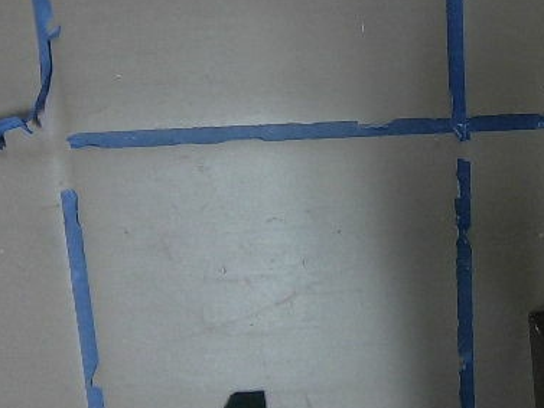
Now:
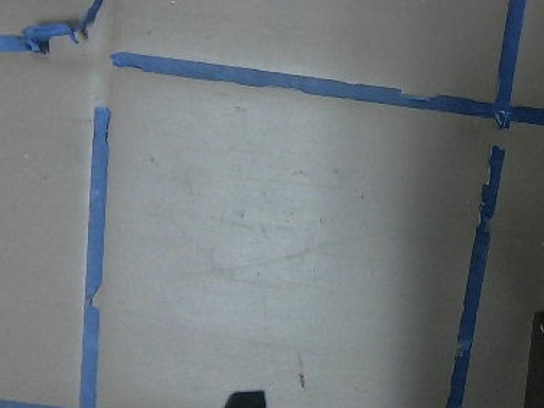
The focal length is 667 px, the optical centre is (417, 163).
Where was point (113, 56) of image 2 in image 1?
[69, 139]
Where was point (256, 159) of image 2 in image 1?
[228, 213]
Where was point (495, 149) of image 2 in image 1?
[460, 161]
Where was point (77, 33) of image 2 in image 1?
[29, 124]
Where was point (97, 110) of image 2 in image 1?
[63, 194]
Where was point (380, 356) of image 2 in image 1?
[385, 384]
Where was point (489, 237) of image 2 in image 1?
[470, 248]
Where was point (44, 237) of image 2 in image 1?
[33, 327]
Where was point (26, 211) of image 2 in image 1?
[12, 305]
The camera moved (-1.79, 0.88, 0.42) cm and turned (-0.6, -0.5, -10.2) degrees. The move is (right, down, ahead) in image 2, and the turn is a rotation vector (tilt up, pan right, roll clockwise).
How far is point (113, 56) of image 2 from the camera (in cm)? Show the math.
Match in image 1: (69, 139)
Lens distortion: small
Corrected for the turn = (69, 139) rotated by (0.6, 0.5, 10.2) degrees = (86, 72)
Disparity in x = 86 − 113 = -27 px
Pixels from centre = 86 − 417 = -331 px
Depth = (focal length × move right − pixels from centre × move ahead) ÷ disparity = (667 × (-1.79) − (-331) × 0.42) ÷ (-27) = (-1193.93 − (-139.02)) ÷ (-27) = -1054.91 ÷ (-27) = 39.1 cm
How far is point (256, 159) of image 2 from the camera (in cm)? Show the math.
Match in image 1: (228, 213)
Lens distortion: small
Corrected for the turn = (228, 213) rotated by (0.6, 0.5, 10.2) degrees = (229, 172)
Disparity in x = 229 − 256 = -27 px
Pixels from centre = 229 − 417 = -188 px
Depth = (focal length × move right − pixels from centre × move ahead) ÷ disparity = (667 × (-1.79) − (-188) × 0.42) ÷ (-27) = (-1193.93 − (-78.96)) ÷ (-27) = -1114.97 ÷ (-27) = 41.3 cm
